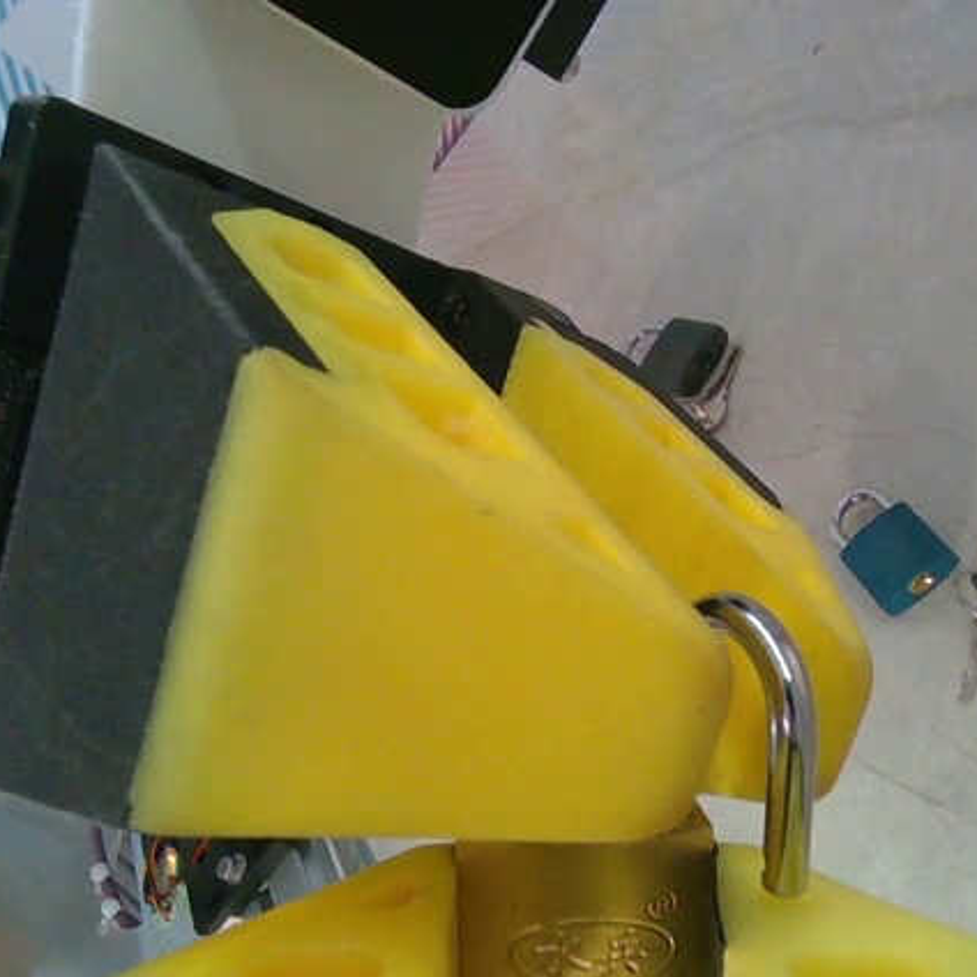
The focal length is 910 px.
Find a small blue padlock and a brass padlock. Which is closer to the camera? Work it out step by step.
Small blue padlock: at (892, 554), depth ≈ 25.3 cm
Brass padlock: at (586, 957), depth ≈ 8.2 cm
Comparison: 8.2 < 25.3
Answer: brass padlock
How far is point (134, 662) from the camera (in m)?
0.060
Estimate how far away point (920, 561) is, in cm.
24.8
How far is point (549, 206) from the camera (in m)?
0.513
